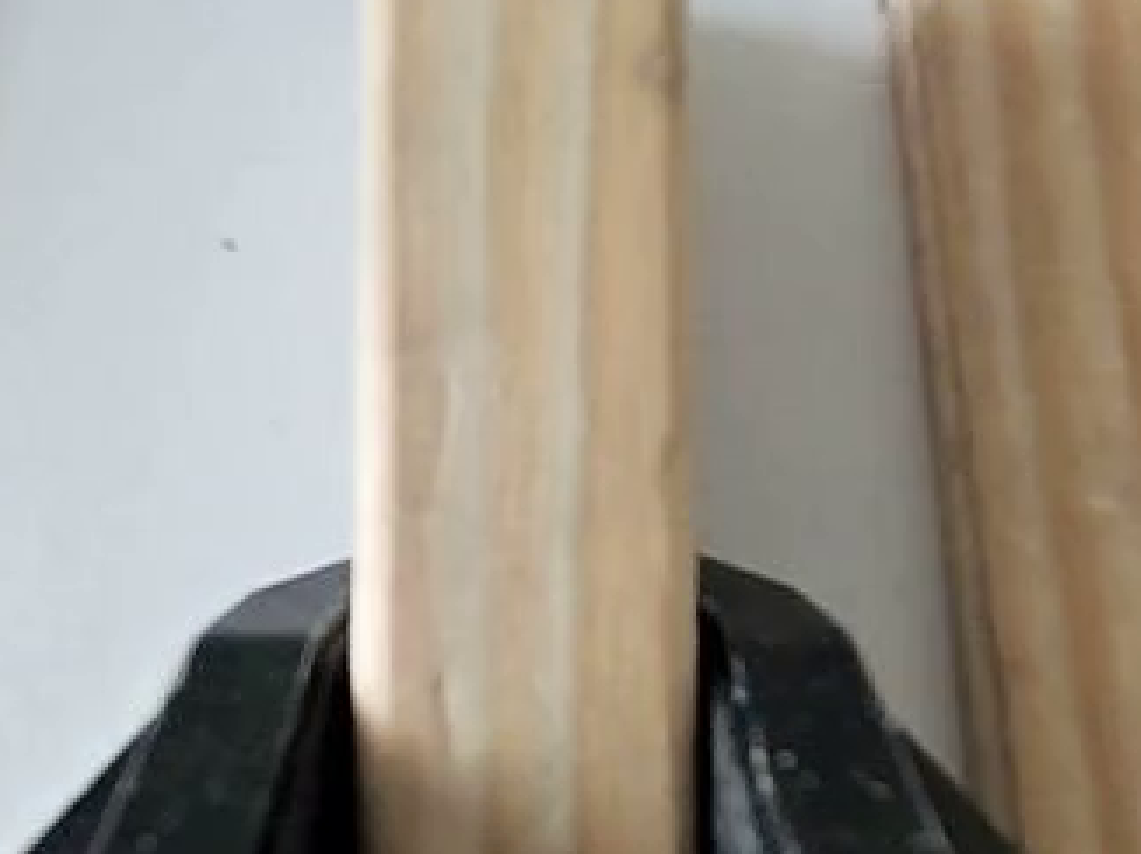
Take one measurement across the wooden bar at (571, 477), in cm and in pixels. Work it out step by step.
Actual size ~ 2.1 cm
Edges: (362, 477), (687, 477)
Size in the image = 687 - 362 = 325 px
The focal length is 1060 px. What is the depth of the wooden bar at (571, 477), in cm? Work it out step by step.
Depth = focal length * actual size / size in the image = 1060 * 2.1 / 325 = 6.8 cm
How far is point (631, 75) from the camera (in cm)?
7.5
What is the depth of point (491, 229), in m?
0.072
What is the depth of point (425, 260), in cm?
7.2
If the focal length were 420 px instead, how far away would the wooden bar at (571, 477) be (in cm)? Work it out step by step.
Depth = focal length * actual size / size in the image = 420 * 2.1 / 325 = 2.7 cm
